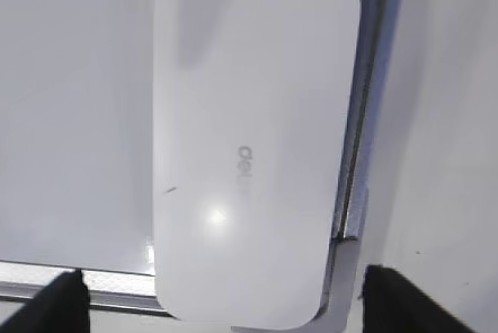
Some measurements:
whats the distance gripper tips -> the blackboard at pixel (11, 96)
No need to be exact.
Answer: about 14 centimeters
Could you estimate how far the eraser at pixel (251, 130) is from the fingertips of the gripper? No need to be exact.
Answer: about 7 centimeters
